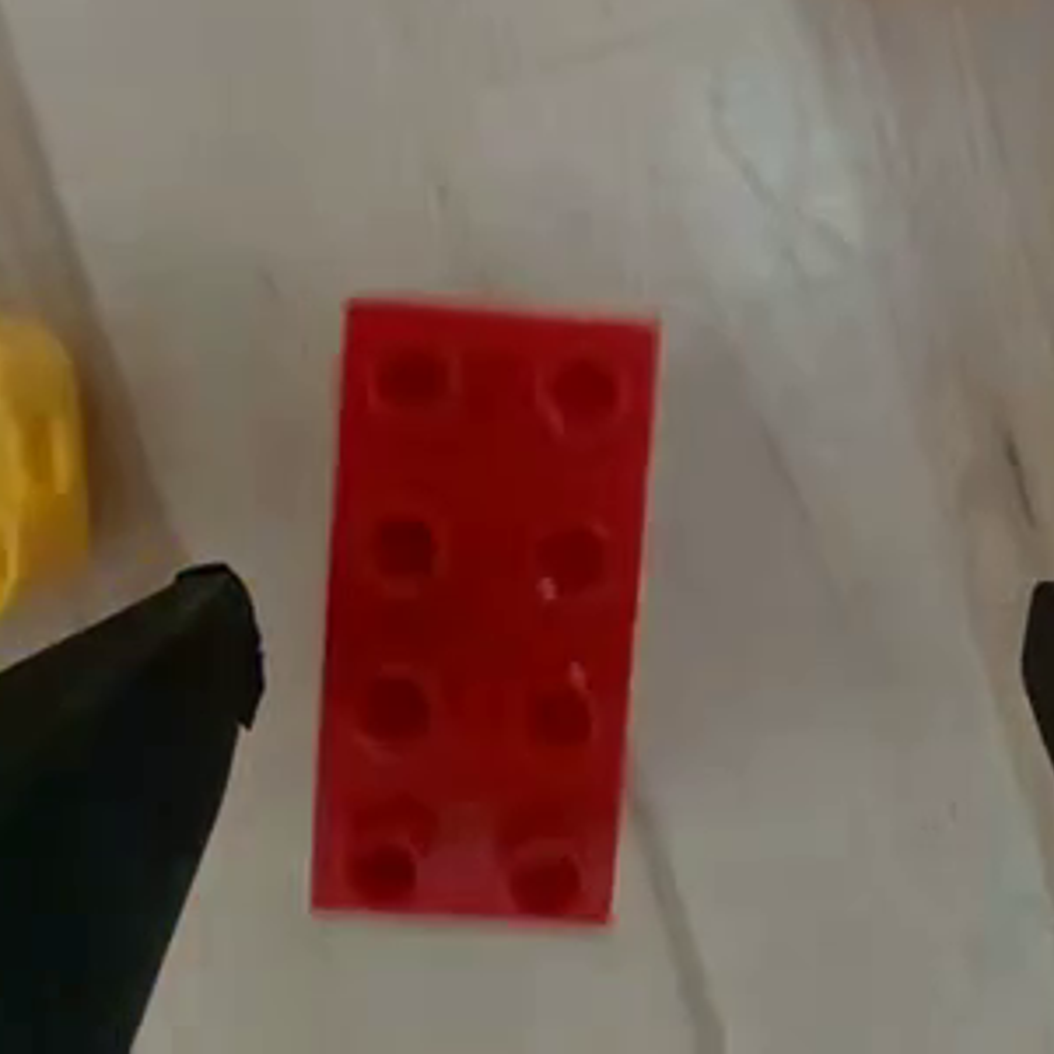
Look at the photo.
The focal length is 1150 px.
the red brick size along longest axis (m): 0.059
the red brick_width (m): 0.030
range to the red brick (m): 0.111
